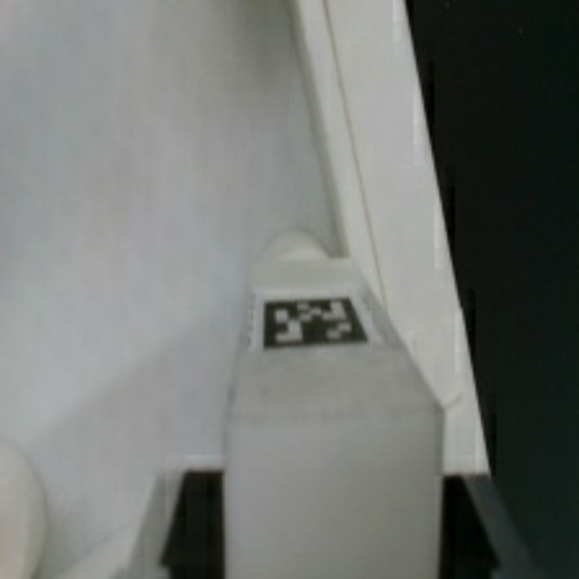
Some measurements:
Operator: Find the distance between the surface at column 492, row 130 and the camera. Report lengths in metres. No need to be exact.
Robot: 0.15 m
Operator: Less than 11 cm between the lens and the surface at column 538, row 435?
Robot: no
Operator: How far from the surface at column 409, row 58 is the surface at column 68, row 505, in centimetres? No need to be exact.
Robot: 15 cm
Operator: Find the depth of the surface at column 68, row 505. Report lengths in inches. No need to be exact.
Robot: 6 in
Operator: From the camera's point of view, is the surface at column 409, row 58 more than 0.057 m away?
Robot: yes
